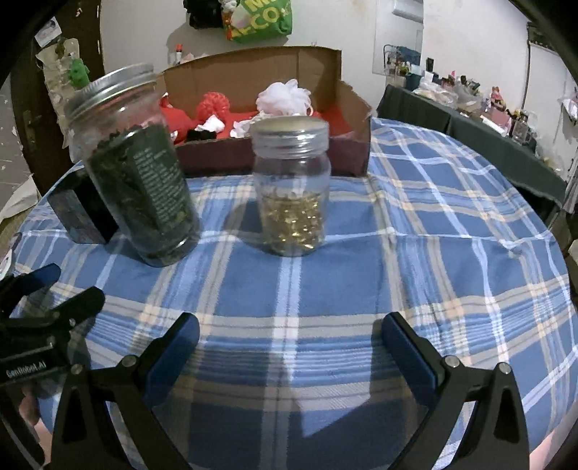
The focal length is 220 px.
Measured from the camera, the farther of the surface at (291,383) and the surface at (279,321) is the surface at (279,321).
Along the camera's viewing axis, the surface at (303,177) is 0.107 m out.
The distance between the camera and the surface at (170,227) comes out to 0.124 m.
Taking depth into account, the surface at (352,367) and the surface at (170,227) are 0.131 m apart.
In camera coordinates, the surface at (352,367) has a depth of 0.095 m.
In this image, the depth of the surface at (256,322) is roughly 0.113 m.
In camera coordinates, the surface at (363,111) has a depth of 0.173 m.
